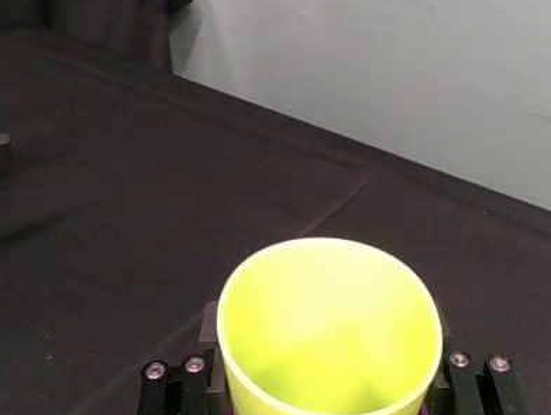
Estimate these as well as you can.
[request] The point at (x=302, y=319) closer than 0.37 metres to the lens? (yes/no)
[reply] yes
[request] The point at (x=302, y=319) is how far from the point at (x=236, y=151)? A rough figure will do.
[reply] approx. 0.31 metres
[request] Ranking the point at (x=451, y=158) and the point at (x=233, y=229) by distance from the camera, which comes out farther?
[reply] the point at (x=451, y=158)
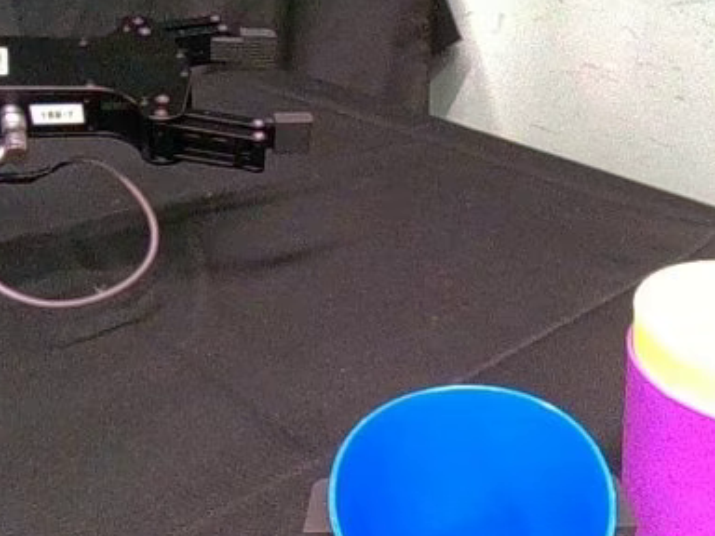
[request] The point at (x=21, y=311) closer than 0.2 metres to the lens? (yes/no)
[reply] no
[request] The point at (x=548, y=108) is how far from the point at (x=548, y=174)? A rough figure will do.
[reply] approx. 0.41 metres
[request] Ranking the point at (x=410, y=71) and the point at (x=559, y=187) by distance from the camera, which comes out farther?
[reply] the point at (x=410, y=71)
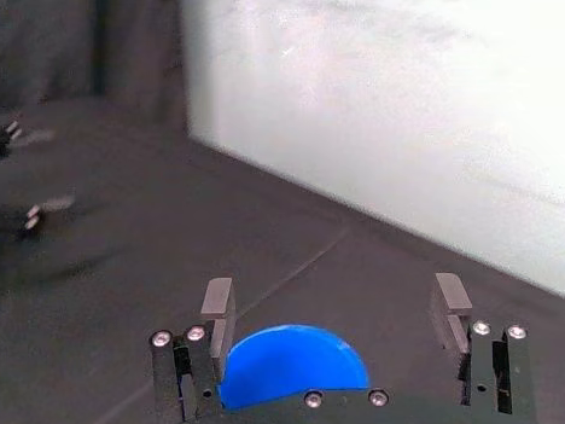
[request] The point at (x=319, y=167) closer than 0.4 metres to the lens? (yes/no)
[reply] no
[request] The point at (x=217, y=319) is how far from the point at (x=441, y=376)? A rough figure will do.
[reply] approx. 0.23 metres
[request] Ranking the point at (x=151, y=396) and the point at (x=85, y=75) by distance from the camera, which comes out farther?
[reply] the point at (x=85, y=75)
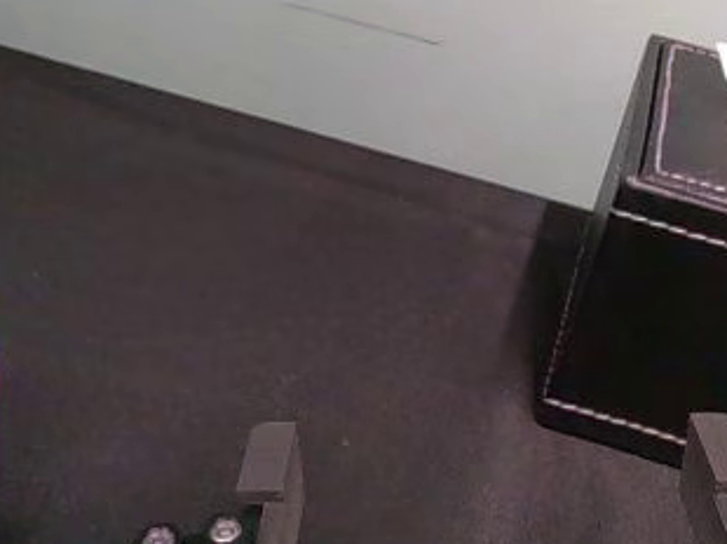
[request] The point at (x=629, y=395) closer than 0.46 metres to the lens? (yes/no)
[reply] yes
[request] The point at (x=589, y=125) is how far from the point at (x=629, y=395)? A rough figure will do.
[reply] approx. 0.42 metres
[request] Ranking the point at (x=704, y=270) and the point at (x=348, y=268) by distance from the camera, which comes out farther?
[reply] the point at (x=348, y=268)
